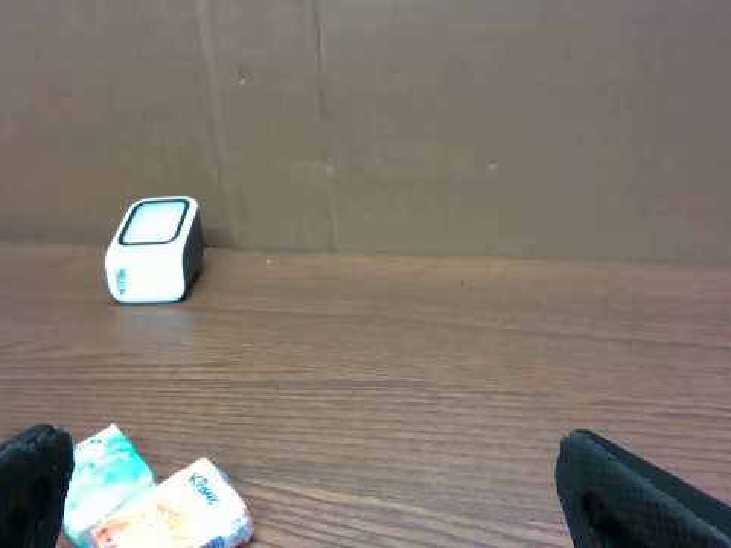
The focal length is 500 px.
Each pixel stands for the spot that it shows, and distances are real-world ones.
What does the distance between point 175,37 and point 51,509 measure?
616 mm

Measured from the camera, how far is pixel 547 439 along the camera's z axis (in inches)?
13.67

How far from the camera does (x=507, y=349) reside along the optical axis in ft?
1.458

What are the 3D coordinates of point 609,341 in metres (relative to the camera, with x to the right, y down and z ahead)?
(0.212, 0.059, 0.450)

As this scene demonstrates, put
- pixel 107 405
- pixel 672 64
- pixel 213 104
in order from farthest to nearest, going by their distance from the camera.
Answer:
pixel 213 104, pixel 672 64, pixel 107 405

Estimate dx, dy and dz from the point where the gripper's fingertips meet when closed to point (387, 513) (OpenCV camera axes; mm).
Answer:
(21, 108, 201)

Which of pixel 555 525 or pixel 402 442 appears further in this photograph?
pixel 402 442

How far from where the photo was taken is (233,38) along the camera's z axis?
562 mm

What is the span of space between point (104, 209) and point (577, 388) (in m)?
0.663

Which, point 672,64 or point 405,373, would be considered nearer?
point 405,373

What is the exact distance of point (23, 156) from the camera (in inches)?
27.40

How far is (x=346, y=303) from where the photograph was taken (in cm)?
52.8

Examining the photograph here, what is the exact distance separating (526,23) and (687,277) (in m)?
0.315

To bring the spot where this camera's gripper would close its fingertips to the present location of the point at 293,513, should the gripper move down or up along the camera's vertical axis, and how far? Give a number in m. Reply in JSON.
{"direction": "down", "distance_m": 0.111}

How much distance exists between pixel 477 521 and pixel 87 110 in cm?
67.4

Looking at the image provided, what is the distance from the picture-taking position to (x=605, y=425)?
14.10 inches

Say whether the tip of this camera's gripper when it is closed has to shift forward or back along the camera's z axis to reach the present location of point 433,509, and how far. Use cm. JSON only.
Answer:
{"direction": "forward", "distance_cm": 20.5}

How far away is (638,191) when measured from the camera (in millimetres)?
557

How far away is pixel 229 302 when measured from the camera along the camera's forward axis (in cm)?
54.0

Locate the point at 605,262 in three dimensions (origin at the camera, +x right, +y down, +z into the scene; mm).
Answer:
(275, -13, 594)

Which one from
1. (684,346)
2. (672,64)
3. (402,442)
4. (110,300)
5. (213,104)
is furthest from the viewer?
(213,104)

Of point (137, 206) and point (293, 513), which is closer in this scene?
point (293, 513)

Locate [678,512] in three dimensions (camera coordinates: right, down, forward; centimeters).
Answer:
(4.2, 3.2, 7.0)

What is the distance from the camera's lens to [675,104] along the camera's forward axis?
51.4 cm

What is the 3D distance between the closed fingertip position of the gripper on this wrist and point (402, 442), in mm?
268

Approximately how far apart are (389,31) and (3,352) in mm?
517
